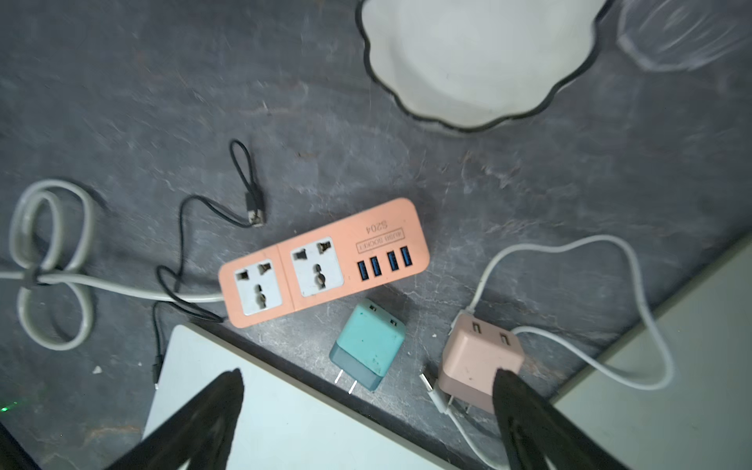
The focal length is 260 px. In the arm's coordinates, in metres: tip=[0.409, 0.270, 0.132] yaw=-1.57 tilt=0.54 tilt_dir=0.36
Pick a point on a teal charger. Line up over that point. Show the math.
Teal charger: at (368, 342)
Where the gripper would land: (400, 310)
Error right in the picture ≈ -0.019 m
Error up in the picture ≈ -0.016 m
Picture right, in the arm's axes = (cos(yaw), sin(yaw)) = (cos(-1.57), sin(-1.57)) = (0.001, -1.000)
Picture up, in the arm's axes = (-sin(yaw), cos(yaw)) = (1.000, 0.001)
Move = error right × picture right + error up × picture up = -0.019 × (0.001, -1.000) + (-0.016) × (1.000, 0.001) = (-0.016, 0.019) m
Target = tip + move = (0.409, 0.270) + (-0.016, 0.019) = (0.393, 0.289) m
Length of the move = √((-0.016)² + 0.019²) = 0.025 m
Lined up already (within 0.02 m)? 0.025 ≥ 0.02, so no
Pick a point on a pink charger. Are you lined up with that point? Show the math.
Pink charger: at (476, 357)
Where the gripper would land: (400, 310)
Error right in the picture ≈ 0.052 m
Error up in the picture ≈ -0.018 m
Picture right, in the arm's axes = (cos(yaw), sin(yaw)) = (cos(-1.57), sin(-1.57)) = (0.001, -1.000)
Picture up, in the arm's axes = (-sin(yaw), cos(yaw)) = (1.000, 0.001)
Move = error right × picture right + error up × picture up = 0.052 × (0.001, -1.000) + (-0.018) × (1.000, 0.001) = (-0.018, -0.052) m
Target = tip + move = (0.409, 0.270) + (-0.018, -0.052) = (0.391, 0.218) m
Length of the move = √((-0.018)² + (-0.052)²) = 0.055 m
Lined up (within 0.02 m)? 0.055 ≥ 0.02, so no
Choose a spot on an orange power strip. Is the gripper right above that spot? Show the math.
Orange power strip: at (325, 263)
Where the gripper would land: (400, 310)
Error right in the picture ≈ -0.050 m
Error up in the picture ≈ 0.035 m
Picture right, in the arm's axes = (cos(yaw), sin(yaw)) = (cos(-1.57), sin(-1.57)) = (0.001, -1.000)
Picture up, in the arm's axes = (-sin(yaw), cos(yaw)) = (1.000, 0.001)
Move = error right × picture right + error up × picture up = -0.050 × (0.001, -1.000) + 0.035 × (1.000, 0.001) = (0.035, 0.050) m
Target = tip + move = (0.409, 0.270) + (0.035, 0.050) = (0.444, 0.320) m
Length of the move = √(0.035² + 0.050²) = 0.061 m
Lined up (within 0.02 m)? 0.061 ≥ 0.02, so no
